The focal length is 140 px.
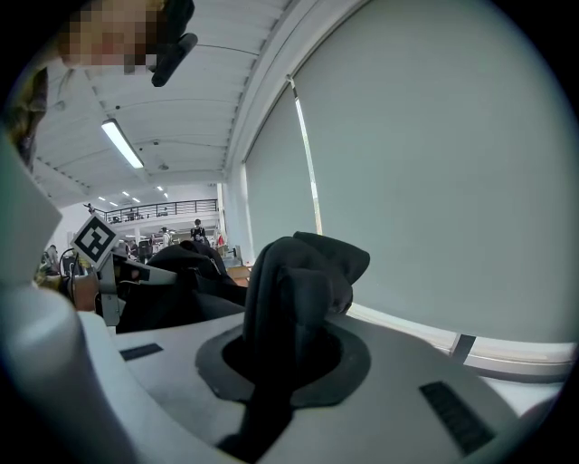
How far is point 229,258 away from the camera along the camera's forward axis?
2.313 m

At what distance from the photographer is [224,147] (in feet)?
7.204

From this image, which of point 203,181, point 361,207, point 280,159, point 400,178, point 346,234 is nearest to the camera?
point 400,178

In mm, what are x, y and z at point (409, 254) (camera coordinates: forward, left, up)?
(440, -482, -74)

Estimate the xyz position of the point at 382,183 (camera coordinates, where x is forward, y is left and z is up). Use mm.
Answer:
(505, -404, 227)

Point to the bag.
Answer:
(303, 291)

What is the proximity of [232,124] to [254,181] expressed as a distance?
102.5 centimetres

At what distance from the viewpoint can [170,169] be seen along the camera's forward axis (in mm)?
2243

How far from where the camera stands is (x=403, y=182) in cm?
42.9

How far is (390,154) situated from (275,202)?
112.2 cm

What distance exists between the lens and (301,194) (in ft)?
3.312

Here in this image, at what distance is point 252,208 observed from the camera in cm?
213.4

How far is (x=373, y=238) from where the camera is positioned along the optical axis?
0.578 meters

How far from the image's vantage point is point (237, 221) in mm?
2341

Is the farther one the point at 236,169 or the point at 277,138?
the point at 236,169

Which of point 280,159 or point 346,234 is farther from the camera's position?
point 280,159

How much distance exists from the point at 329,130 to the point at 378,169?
1.357 ft

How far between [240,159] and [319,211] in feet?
7.175
